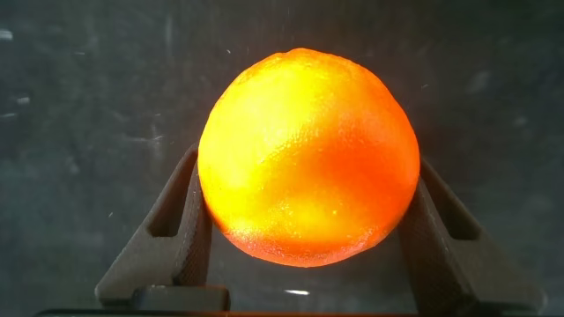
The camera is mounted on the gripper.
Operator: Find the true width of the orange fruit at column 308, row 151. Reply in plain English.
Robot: The orange fruit at column 308, row 151 measures 6.9 cm across.
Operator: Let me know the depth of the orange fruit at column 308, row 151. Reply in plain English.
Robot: The range from the camera to the orange fruit at column 308, row 151 is 7.7 cm.
